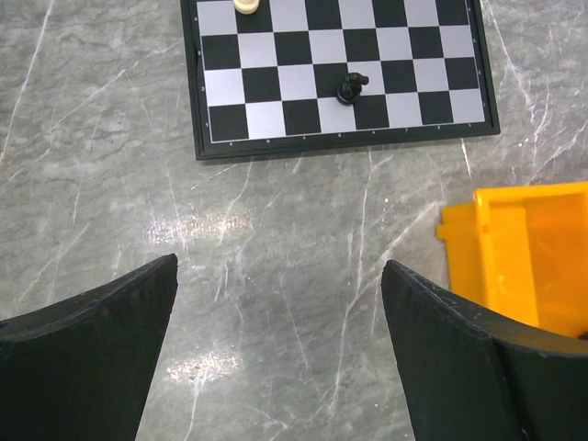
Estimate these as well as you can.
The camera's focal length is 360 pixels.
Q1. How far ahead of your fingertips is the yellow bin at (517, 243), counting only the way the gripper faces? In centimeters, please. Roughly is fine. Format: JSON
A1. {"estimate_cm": 15}

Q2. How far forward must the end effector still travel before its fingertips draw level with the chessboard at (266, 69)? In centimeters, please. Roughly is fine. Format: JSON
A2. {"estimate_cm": 26}

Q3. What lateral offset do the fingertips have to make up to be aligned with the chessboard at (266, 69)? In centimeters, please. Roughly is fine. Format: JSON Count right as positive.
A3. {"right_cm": -2}

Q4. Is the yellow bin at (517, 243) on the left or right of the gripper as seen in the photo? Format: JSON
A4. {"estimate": "right"}

